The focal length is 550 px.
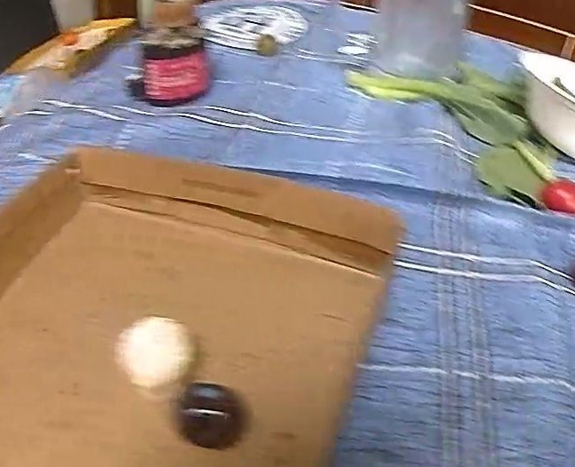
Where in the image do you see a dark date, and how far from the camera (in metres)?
(210, 415), 0.193 metres

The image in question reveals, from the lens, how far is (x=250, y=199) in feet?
0.94

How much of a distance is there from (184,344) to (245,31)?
1.433 feet

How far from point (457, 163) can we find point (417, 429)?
8.32 inches

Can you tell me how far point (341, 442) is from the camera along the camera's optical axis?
204 mm

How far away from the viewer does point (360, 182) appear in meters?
0.32

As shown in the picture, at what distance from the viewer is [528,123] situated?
0.41m

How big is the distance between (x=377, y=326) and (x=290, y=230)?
2.77 inches

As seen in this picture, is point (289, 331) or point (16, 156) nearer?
point (289, 331)

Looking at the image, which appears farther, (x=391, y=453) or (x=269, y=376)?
(x=269, y=376)

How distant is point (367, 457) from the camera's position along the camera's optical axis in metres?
0.20

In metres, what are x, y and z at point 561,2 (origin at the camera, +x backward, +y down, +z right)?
(-0.826, -0.443, 0.437)

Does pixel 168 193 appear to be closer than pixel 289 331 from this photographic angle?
No

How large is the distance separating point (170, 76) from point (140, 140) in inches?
2.83

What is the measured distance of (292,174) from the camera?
324 mm

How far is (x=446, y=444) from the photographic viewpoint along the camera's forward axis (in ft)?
0.66

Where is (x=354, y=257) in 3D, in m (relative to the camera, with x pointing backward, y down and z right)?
(-0.278, 0.012, 0.034)

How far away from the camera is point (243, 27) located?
571 millimetres

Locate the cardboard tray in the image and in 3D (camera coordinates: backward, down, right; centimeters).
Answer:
(85, 288), at (-27.2, 2.3, -10.6)
